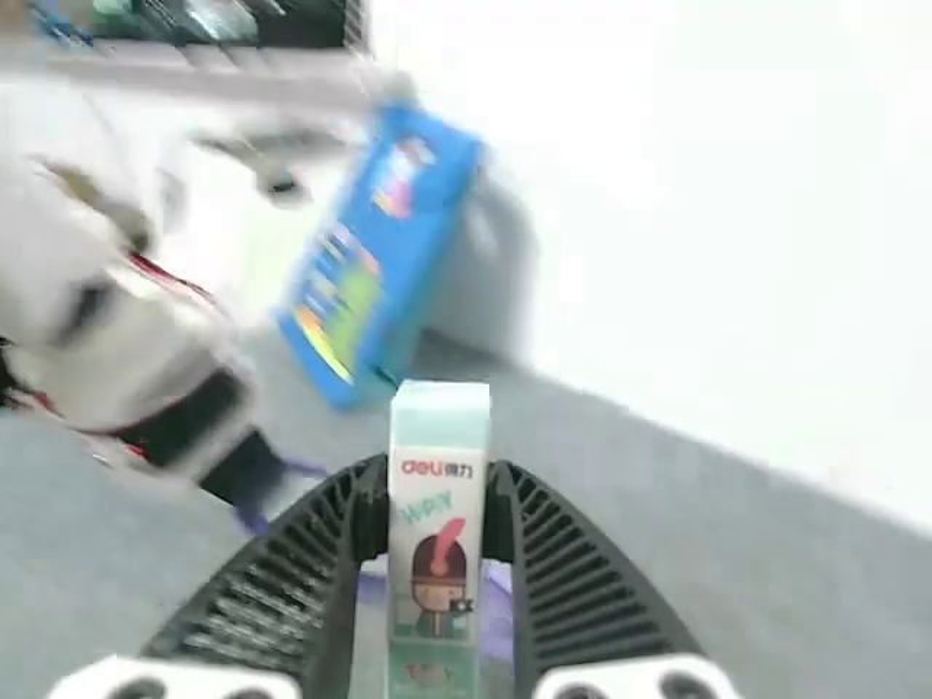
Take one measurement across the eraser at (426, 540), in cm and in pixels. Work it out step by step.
Actual size ~ 1.7 cm
Endpoints: (390, 539), (481, 542)
Size in pixels = sqrt((481 - 390)**2 + (542 - 539)**2) = 91 px
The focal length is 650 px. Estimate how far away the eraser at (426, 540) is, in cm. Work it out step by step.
Depth = focal length * actual size / size in pixels = 650 * 1.7 / 91 = 12.1 cm
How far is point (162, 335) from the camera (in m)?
0.206
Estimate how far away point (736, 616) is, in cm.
39.0
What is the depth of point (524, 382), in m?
0.639
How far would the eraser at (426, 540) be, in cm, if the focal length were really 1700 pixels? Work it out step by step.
Depth = focal length * actual size / size in pixels = 1700 * 1.7 / 91 = 31.8 cm
